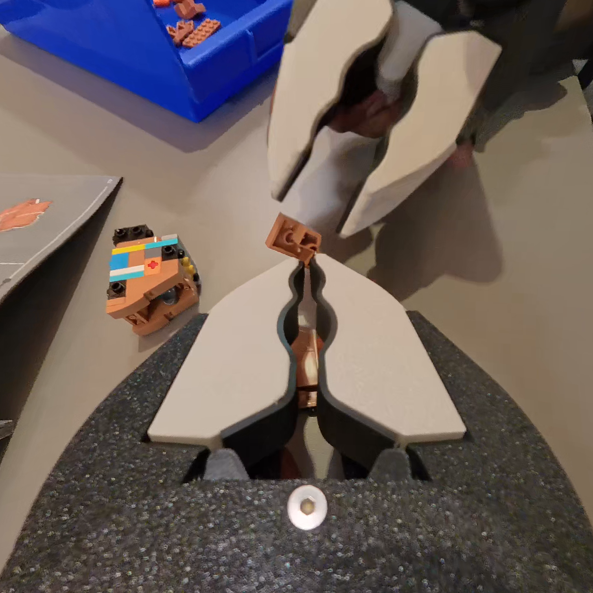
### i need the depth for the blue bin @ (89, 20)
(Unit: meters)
0.23

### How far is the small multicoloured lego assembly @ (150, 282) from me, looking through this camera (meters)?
0.16

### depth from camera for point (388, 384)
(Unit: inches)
3

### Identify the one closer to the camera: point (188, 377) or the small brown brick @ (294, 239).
point (188, 377)

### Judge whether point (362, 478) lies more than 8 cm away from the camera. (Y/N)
Y.

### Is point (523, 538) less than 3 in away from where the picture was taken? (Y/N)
Y.

